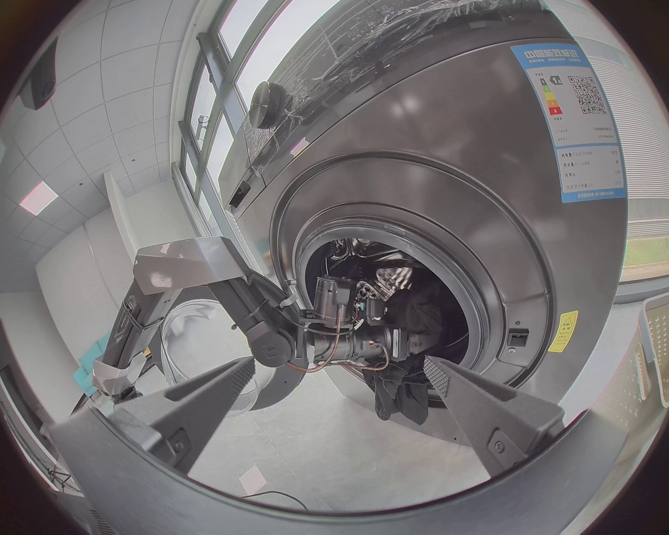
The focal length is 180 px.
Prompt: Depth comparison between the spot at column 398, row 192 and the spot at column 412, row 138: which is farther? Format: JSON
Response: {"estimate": "spot at column 398, row 192"}

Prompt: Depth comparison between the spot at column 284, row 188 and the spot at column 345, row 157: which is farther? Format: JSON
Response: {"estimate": "spot at column 284, row 188"}

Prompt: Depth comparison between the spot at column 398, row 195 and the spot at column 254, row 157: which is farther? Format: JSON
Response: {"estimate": "spot at column 254, row 157"}

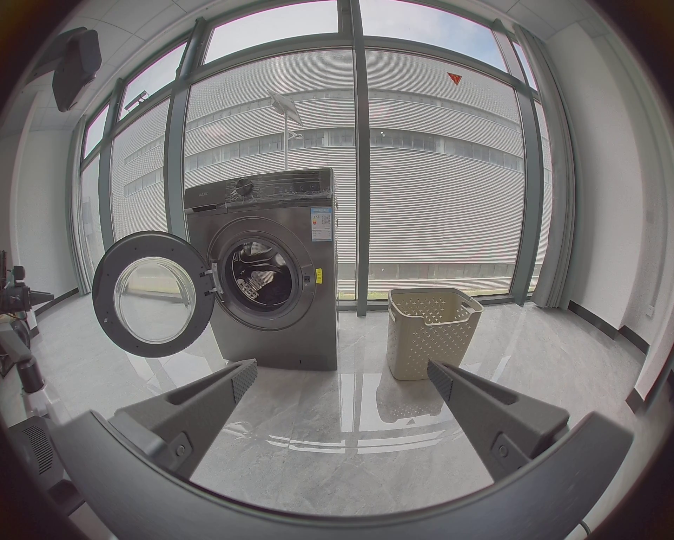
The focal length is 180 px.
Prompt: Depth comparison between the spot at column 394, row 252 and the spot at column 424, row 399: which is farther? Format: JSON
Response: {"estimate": "spot at column 394, row 252"}

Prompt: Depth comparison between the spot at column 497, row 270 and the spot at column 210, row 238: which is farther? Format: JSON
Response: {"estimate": "spot at column 497, row 270"}

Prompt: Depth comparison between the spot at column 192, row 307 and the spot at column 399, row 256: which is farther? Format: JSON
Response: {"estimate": "spot at column 399, row 256"}

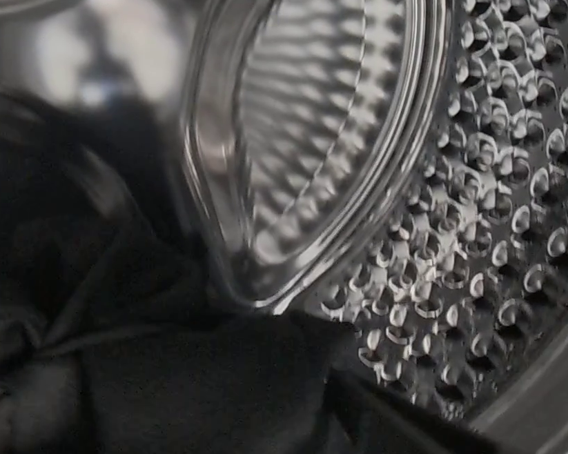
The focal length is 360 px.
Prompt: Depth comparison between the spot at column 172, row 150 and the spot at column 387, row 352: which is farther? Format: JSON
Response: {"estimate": "spot at column 387, row 352"}

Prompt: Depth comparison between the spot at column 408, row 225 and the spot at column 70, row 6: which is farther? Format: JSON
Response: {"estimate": "spot at column 408, row 225"}

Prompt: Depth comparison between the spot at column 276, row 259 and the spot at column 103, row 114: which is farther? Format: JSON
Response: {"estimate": "spot at column 276, row 259"}

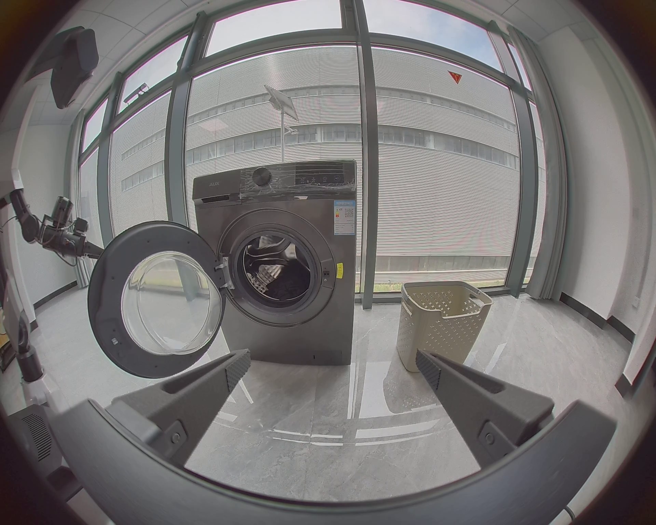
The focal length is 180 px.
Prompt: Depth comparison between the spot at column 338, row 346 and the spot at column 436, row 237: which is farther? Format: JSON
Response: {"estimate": "spot at column 436, row 237"}

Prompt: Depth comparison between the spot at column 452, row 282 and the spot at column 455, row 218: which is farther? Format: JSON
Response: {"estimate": "spot at column 455, row 218"}

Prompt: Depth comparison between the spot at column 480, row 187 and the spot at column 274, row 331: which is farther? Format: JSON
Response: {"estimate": "spot at column 480, row 187"}

